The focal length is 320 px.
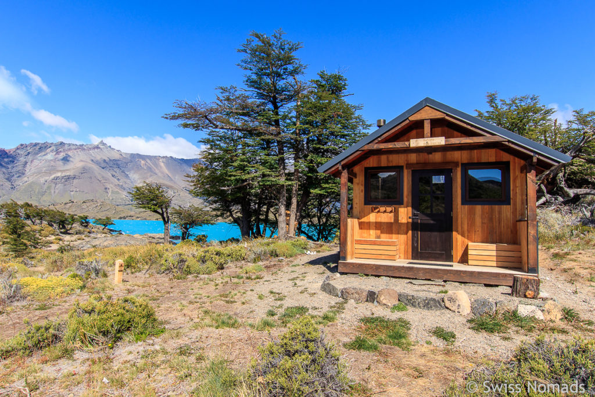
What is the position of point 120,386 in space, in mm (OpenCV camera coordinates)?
(-2183, 2316, 3961)

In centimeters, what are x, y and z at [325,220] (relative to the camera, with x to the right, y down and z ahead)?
(218, 171, 2483)

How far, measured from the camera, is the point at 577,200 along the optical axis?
51.4 ft

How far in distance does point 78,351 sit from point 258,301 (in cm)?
361

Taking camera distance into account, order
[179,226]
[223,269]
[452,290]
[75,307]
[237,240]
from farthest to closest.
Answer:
[179,226] → [237,240] → [223,269] → [452,290] → [75,307]

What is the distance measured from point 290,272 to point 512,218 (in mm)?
6583

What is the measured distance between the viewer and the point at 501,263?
25.9 ft

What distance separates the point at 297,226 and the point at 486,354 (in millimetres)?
18086

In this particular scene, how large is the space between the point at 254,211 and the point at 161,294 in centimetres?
1725

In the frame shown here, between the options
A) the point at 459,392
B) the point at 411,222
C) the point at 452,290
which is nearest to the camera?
the point at 459,392

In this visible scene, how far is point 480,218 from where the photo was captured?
8.53 meters

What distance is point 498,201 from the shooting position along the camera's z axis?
8.40 metres

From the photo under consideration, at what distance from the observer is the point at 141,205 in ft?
82.1

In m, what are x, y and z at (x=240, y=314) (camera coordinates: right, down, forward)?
(-1.19, 2.43, 6.75)

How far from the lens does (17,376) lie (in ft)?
13.8

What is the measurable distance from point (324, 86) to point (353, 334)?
19.6 m

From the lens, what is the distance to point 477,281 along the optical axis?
24.5 ft

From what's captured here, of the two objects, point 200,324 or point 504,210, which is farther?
point 504,210

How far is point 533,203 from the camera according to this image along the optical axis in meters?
7.07

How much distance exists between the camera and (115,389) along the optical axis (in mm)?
3885

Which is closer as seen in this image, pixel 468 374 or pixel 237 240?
pixel 468 374

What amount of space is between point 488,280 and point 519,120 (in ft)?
53.7

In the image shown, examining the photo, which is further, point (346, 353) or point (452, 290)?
point (452, 290)
